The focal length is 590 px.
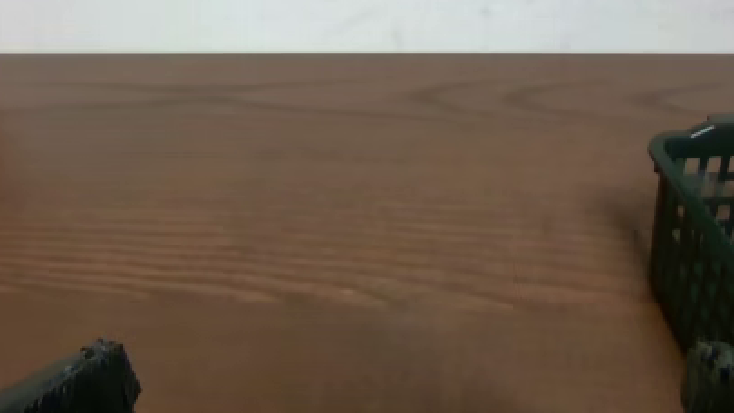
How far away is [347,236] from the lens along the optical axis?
0.38 metres

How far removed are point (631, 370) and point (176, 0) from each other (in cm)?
53.4

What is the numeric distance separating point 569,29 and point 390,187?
0.28 m

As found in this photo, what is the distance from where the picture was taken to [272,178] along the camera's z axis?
436 millimetres

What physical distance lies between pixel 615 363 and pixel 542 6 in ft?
1.25

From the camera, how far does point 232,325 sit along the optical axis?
32.7 centimetres

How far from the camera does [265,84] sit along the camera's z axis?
0.56m

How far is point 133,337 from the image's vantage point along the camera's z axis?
32.4 cm

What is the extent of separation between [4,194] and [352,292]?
0.917ft

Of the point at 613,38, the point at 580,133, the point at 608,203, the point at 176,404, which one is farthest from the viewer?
the point at 613,38

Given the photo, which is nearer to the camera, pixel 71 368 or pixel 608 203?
pixel 71 368

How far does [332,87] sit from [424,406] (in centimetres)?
34.3

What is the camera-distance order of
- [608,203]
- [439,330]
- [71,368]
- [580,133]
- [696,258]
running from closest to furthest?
[71,368]
[696,258]
[439,330]
[608,203]
[580,133]

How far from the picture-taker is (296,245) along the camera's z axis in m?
0.38

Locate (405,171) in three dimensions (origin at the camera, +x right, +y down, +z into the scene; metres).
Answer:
(0.028, -0.026, 0.432)

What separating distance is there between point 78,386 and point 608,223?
0.34m

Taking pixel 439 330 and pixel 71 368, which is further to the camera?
pixel 439 330

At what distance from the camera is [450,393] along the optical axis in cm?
28.3

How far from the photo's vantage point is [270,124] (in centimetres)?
50.1

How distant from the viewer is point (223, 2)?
591 millimetres

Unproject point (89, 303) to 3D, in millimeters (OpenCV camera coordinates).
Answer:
(-157, 54, 347)

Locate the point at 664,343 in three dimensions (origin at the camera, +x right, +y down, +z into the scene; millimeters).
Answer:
(152, 70, 296)

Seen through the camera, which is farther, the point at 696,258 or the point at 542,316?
the point at 542,316
